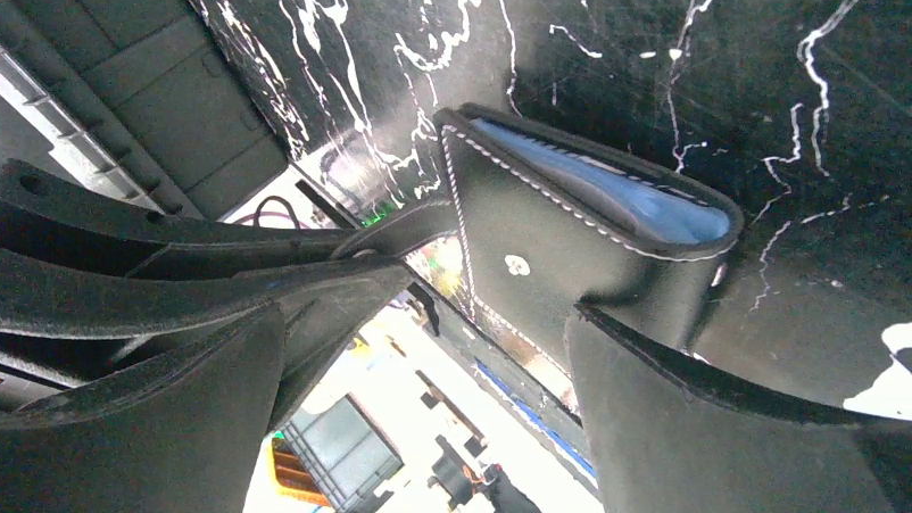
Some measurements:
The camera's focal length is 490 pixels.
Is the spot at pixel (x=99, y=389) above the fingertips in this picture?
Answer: No.
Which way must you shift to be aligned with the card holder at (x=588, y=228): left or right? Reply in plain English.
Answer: Relative to the end effector, the card holder at (x=588, y=228) falls on the right.
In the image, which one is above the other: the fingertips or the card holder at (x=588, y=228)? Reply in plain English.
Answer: The card holder at (x=588, y=228) appears above the fingertips in the image.
